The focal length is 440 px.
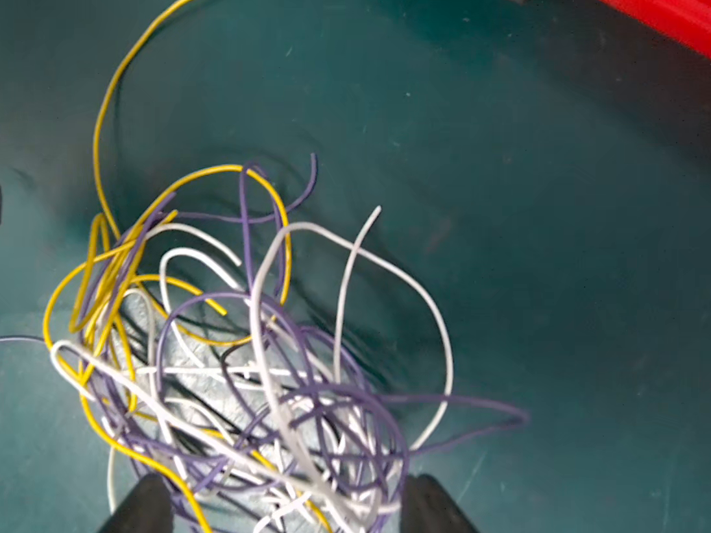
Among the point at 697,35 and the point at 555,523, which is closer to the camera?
the point at 697,35

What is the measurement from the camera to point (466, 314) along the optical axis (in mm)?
169

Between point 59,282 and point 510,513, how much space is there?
202 millimetres

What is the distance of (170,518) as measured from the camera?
94 millimetres

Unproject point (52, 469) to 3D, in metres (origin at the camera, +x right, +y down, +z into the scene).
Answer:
(-0.138, 0.087, 0.181)

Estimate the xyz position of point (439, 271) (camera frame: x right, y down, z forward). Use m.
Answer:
(0.029, 0.001, 0.169)

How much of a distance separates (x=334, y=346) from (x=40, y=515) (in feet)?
0.516

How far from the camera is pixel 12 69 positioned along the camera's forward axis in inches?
7.01

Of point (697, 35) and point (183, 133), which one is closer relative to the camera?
point (697, 35)

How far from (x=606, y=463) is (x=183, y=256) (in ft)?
0.554

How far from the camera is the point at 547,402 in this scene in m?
0.169

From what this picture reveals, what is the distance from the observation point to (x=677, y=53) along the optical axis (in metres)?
0.164

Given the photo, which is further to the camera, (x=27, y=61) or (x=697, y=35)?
(x=27, y=61)

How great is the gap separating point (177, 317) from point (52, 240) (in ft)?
0.231

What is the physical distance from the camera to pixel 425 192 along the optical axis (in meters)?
0.169

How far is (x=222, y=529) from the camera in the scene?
0.176 metres

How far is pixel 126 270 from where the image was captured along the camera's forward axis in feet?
0.547

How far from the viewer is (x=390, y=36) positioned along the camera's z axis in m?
0.169

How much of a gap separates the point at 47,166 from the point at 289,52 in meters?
0.120

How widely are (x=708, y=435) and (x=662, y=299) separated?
43 millimetres

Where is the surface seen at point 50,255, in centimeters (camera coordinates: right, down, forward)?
(-14.0, -0.5, 17.9)
